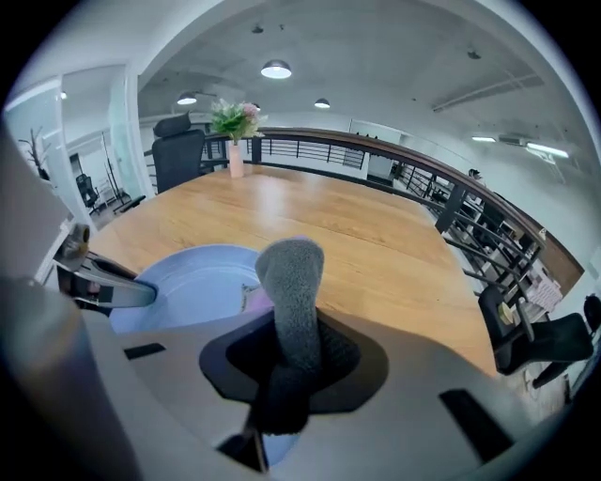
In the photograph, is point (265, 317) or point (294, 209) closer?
point (265, 317)

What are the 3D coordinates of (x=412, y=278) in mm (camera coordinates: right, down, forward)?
(205, 75, 214)

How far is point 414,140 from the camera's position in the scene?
3.644 meters

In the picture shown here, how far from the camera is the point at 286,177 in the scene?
1.954 ft

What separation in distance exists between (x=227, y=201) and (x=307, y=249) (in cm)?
35.5

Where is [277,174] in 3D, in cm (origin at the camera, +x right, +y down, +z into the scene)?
(-10.9, -29.5, 62.2)

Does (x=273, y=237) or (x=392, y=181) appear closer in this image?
(x=273, y=237)

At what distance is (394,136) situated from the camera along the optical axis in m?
4.062

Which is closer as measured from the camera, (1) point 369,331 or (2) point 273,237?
(1) point 369,331

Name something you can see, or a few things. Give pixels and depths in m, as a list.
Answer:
- plate (189,283): 0.158 m
- grey cloth (292,302): 0.086 m

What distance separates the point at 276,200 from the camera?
0.396 m

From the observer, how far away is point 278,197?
41.3cm

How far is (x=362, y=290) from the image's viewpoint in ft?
0.626

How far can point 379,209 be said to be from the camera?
43.3 cm

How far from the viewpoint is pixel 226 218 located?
302 mm

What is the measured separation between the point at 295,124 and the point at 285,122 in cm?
39.9

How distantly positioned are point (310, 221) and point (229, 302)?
23.4 centimetres

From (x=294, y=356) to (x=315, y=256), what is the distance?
2.80 inches
